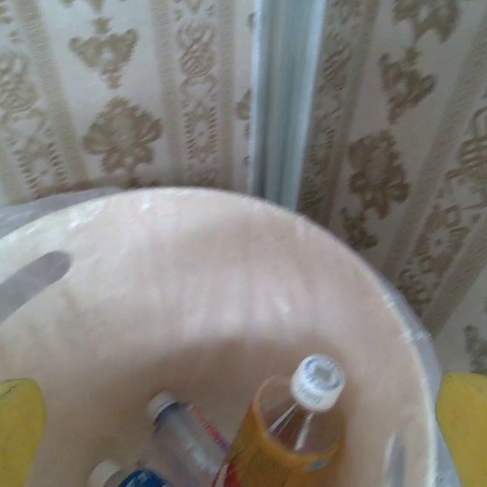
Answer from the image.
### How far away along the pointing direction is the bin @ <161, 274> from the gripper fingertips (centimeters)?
21.9

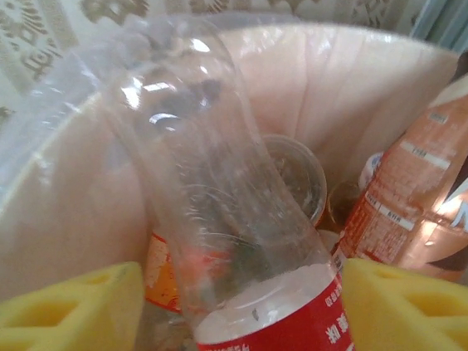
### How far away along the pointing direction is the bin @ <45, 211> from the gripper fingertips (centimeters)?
4.2

